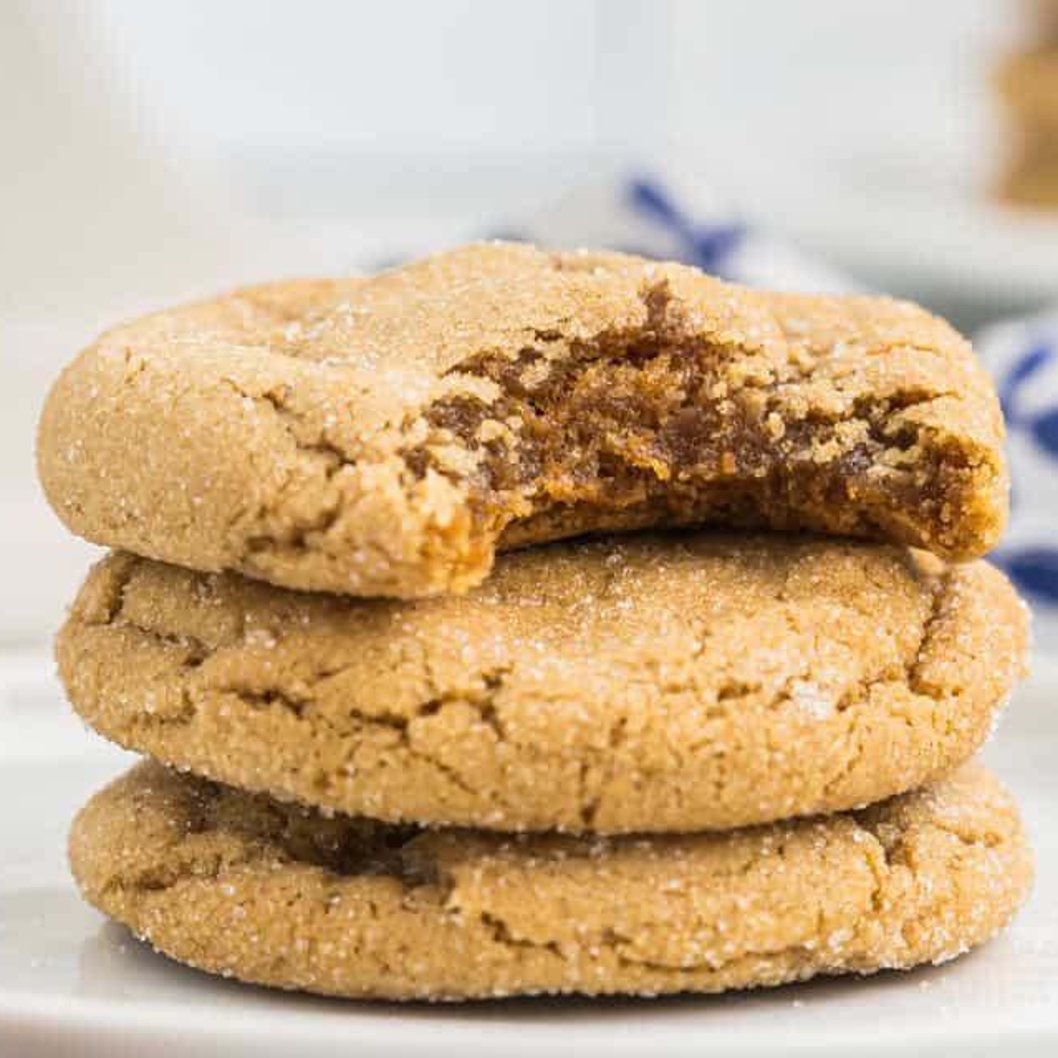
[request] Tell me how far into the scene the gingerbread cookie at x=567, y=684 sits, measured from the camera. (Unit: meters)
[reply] 0.277 m
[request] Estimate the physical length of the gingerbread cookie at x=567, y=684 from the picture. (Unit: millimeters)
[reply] 74 mm
